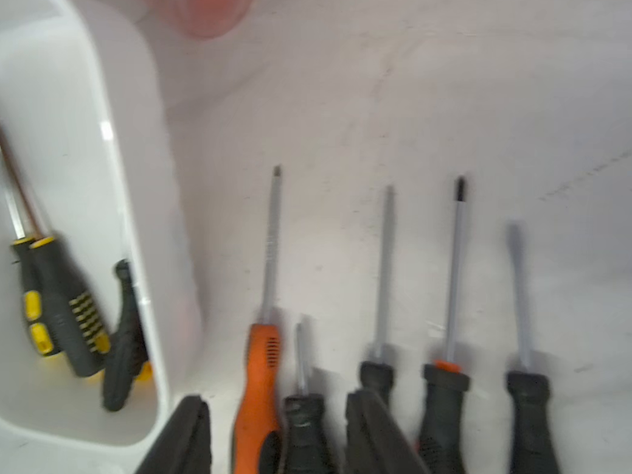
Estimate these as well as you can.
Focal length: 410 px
1. Gripper's leading side when heading for the flat-blade screwdriver @ (446, 379), camera view: left or right?
(A) left
(B) right
B
2. Sliding the camera sideways to centre the flat-blade screwdriver @ (446, 379), which way should it move, right or left?
(A) right
(B) left
A
